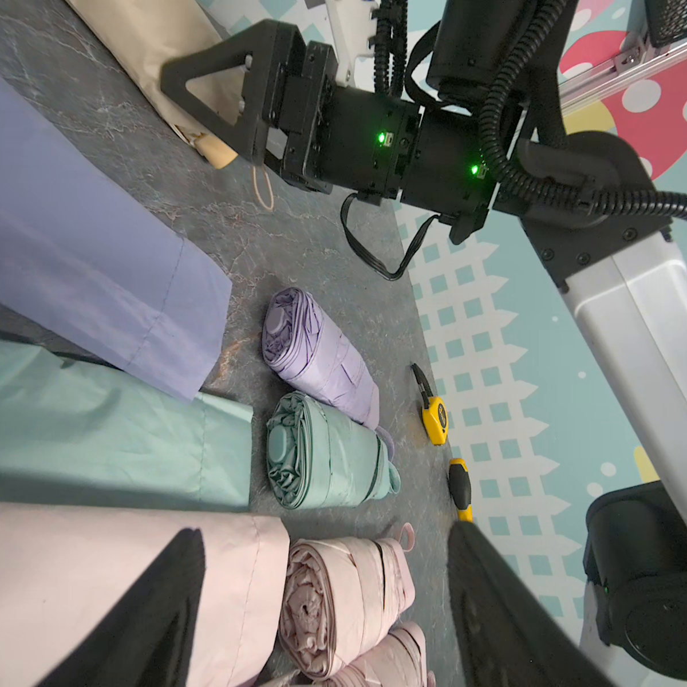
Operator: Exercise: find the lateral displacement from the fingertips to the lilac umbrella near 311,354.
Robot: 0.3 in to the left
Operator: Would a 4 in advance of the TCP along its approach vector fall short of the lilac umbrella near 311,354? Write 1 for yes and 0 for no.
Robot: 1
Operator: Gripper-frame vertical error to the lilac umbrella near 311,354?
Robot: 2.2 in down
